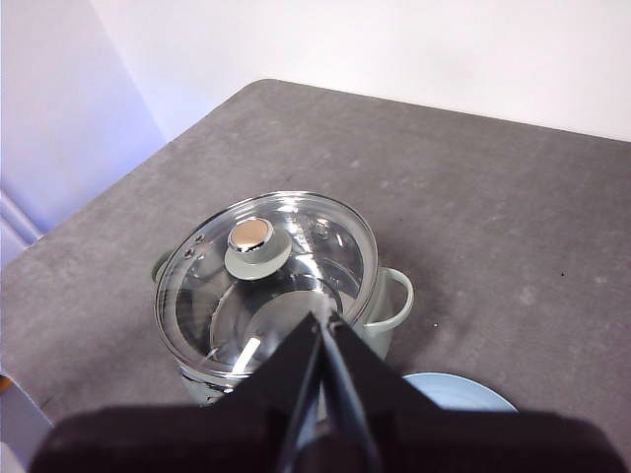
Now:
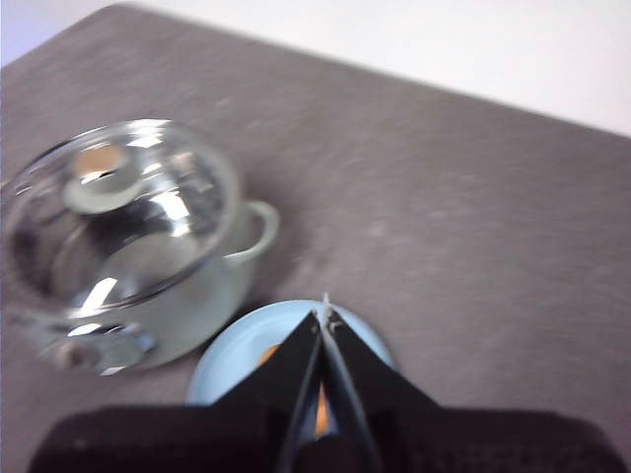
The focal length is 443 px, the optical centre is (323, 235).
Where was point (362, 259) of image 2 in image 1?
[509, 329]
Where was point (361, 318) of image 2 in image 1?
[511, 399]
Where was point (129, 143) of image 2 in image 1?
[275, 211]
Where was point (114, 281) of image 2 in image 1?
[259, 339]
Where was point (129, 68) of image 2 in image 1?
[272, 137]
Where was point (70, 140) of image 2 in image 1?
[226, 209]
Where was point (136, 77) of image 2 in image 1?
[278, 144]
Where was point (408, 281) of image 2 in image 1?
[567, 358]
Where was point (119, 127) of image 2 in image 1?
[266, 197]
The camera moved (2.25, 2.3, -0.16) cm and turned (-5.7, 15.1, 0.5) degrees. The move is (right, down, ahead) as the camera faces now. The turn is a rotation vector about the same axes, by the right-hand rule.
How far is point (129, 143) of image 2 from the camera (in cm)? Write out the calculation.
Match in image 1: (275, 211)
Lens distortion: small
Without the rotation = (275, 211) rotated by (5.7, -15.1, -0.5) degrees = (149, 164)
Parallax in y = 164 - 143 = 21 px
Pixels from centre = 164 - 235 = -71 px
Depth = (focal length · move down - pixels from centre · move ahead) / parallax = (443 · 2.3 - (-71) · (-0.16)) / 21 = (1018.9 - 11.36) / 21 = 1007.54 / 21 = 48.0 cm
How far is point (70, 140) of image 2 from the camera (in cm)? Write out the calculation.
Match in image 1: (226, 209)
Lens distortion: small
Without the rotation = (226, 209) rotated by (5.7, -15.1, -0.5) degrees = (90, 161)
Parallax in y = 161 - 140 = 21 px
Pixels from centre = 161 - 235 = -74 px
Depth = (focal length · move down - pixels from centre · move ahead) / parallax = (443 · 2.3 - (-74) · (-0.16)) / 21 = (1018.9 - 11.84) / 21 = 1007.06 / 21 = 48.0 cm
